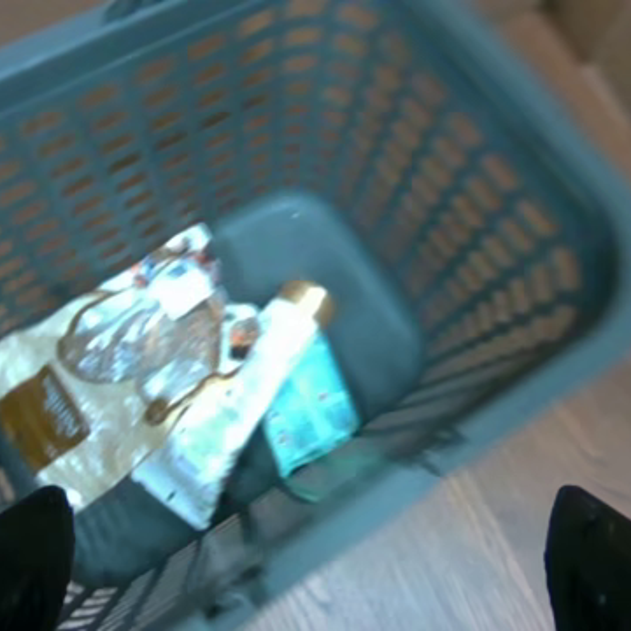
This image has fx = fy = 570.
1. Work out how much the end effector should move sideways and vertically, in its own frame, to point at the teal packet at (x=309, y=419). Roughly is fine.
Move the gripper 0.01 metres to the right and 0.21 metres down.
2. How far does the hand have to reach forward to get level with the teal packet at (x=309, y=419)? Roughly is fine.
0.31 metres from the fingertips.
